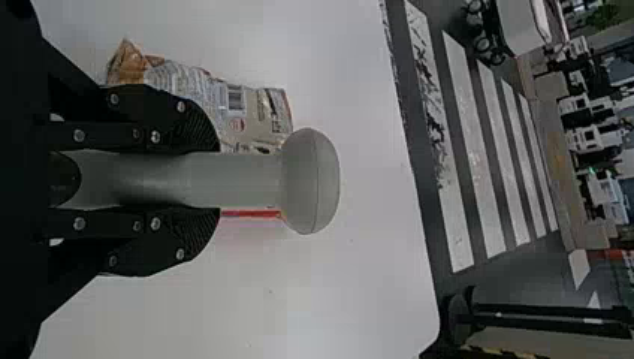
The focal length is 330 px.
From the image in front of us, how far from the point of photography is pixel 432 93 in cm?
275.4

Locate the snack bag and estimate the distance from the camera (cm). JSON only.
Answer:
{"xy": [254, 112], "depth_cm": 35.7}

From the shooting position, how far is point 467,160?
3003 mm

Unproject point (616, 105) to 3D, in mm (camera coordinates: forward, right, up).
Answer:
(7790, 7122, 1757)

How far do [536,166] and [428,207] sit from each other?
3742 millimetres

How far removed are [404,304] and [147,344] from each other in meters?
0.411

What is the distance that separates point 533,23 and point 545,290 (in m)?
3.120

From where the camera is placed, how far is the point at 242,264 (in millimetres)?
358

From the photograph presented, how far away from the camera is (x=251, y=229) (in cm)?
37.5

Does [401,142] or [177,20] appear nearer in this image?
[177,20]

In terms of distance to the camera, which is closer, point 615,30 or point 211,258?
point 211,258

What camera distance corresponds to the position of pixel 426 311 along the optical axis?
602 millimetres

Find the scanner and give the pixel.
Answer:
(299, 180)

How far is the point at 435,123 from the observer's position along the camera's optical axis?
266.1 centimetres

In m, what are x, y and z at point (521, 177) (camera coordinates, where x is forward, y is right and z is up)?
(4.236, 2.611, 0.011)

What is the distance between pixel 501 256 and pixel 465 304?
1.113 meters

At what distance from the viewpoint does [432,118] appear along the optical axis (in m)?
2.648

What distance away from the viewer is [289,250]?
0.407 metres

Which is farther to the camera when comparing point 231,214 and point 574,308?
point 574,308
